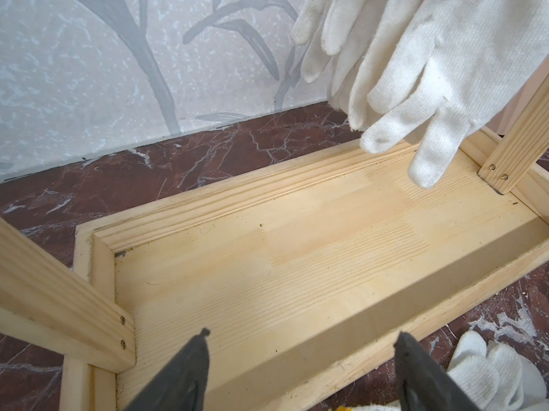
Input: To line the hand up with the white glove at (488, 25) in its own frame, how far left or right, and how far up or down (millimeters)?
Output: Shift 124 millimeters to the right and 108 millimeters up.
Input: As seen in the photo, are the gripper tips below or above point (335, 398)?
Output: The gripper tips appear above point (335, 398) in the photo.
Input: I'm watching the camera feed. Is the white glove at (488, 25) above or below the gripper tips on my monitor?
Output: The white glove at (488, 25) appears above the gripper tips in the photo.
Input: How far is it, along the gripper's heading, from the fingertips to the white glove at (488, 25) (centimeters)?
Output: Roughly 14.0 centimeters.
